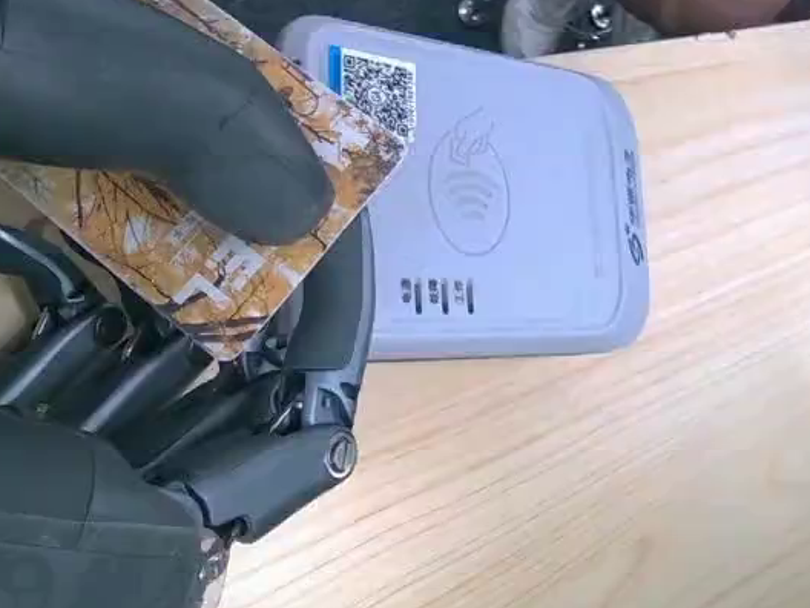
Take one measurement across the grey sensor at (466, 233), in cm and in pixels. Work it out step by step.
Real size ~ 8.2 cm
Edges: (459, 46), (471, 356)
Size in pixels = sqrt((471 - 459)**2 + (356 - 46)**2) = 310 px
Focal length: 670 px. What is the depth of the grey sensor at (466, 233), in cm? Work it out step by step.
Distance from the camera = focal length * real size / size in pixels = 670 * 8.2 / 310 = 17.7 cm
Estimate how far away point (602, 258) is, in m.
0.192
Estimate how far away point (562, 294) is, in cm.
18.4
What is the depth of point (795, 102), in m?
0.287
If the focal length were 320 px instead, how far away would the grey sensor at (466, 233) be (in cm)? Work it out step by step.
Distance from the camera = focal length * real size / size in pixels = 320 * 8.2 / 310 = 8.5 cm
